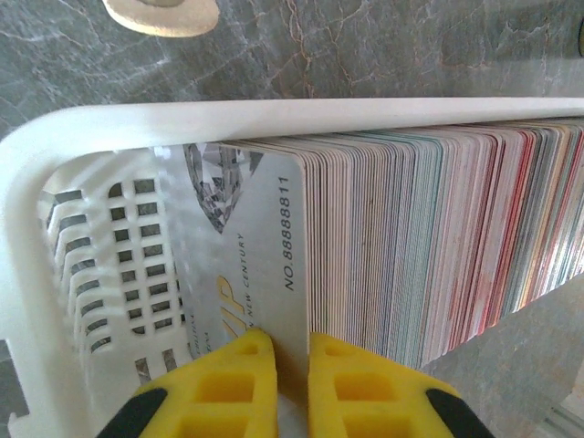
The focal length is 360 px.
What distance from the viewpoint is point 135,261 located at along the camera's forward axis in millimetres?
114

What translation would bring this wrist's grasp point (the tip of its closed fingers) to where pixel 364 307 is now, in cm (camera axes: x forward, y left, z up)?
(0.1, -1.8, 1.1)

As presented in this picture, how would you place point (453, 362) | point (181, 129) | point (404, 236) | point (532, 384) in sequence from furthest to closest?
point (532, 384)
point (453, 362)
point (404, 236)
point (181, 129)

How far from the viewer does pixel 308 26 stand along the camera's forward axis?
0.125 m

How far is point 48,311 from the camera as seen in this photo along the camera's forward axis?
0.240 ft

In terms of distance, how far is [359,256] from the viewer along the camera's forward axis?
0.088 meters

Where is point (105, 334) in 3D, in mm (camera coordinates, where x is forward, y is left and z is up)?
(116, 62, -39)

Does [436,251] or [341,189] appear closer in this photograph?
[341,189]

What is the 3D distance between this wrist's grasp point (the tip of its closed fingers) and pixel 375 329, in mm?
24

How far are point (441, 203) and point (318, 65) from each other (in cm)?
6.9

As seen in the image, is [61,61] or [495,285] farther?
[495,285]

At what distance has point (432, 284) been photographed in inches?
4.38

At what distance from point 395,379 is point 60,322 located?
2.81 inches

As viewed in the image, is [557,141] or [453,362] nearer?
[557,141]

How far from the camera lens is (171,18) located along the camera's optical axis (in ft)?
0.218

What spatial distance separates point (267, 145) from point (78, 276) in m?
0.072

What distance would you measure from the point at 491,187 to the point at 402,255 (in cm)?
4.2

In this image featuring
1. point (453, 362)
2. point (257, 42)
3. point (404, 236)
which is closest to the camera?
point (404, 236)

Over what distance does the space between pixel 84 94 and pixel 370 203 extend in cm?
8.2

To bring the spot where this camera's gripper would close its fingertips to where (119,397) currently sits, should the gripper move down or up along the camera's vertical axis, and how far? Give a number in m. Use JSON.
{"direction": "down", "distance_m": 0.029}

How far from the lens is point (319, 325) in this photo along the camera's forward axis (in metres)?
0.086

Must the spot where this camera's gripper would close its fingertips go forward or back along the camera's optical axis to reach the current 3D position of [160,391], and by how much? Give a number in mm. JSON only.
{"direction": "back", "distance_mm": 30}

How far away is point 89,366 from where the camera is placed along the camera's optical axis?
0.116 meters

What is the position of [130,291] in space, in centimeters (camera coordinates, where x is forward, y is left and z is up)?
(11.6, 5.4, -2.5)

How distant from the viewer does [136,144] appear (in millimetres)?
70

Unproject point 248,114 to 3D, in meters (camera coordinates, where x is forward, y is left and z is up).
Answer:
(0.081, 0.011, 0.023)

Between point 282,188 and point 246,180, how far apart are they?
11mm
